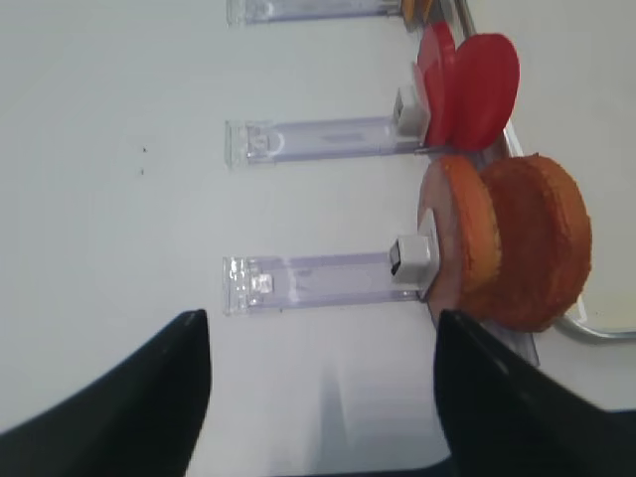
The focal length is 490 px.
Operator: I want to know how far the spot at pixel 609,17 is from the camera. I need it in centimeters. Round it. Write numbers in words.
Robot: forty-two centimetres
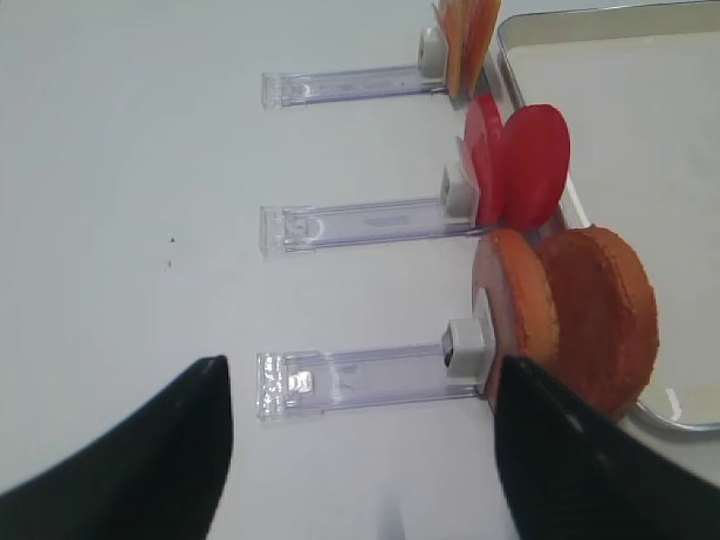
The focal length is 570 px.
Operator: I want to know how far the spot at pixel 22,463 is from the camera. I need it in centimeters. Round it. Write numbers in words.
Robot: thirty-two centimetres
